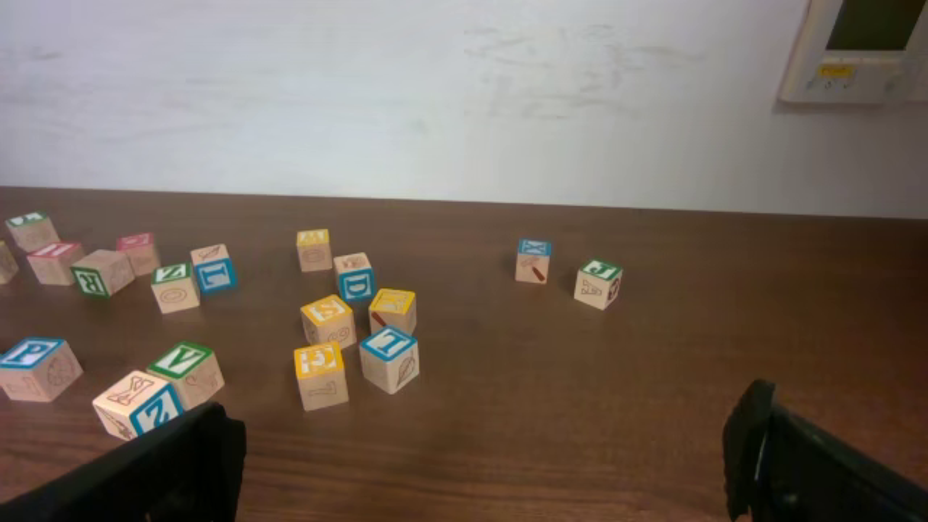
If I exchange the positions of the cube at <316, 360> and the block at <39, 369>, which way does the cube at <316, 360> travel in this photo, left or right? Left
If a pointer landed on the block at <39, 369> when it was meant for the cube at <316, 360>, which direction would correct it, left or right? Right
